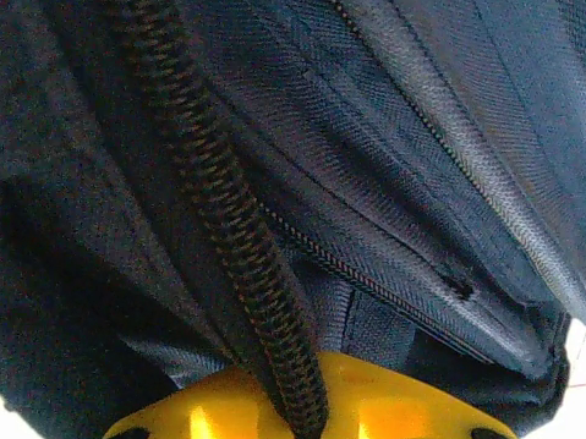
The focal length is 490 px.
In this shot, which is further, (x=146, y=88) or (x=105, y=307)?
(x=105, y=307)

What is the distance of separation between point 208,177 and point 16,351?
4.2cm

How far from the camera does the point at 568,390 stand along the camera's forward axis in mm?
492

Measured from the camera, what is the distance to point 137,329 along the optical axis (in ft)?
0.285

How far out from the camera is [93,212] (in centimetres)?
7.4

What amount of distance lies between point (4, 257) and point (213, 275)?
33 mm

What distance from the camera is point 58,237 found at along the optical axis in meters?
0.077

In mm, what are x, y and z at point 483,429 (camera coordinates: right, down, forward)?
(25, 28, 65)

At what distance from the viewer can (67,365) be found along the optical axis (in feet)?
0.257

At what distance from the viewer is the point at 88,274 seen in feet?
0.263

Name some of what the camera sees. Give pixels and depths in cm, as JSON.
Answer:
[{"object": "black zipper track", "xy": [207, 175], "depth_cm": 6.5}]

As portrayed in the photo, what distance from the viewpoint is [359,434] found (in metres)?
0.069

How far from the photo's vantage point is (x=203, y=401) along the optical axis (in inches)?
2.84

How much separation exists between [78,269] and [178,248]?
0.021 m

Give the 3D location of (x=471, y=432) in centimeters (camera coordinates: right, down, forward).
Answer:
(2.3, 2.8, 6.4)
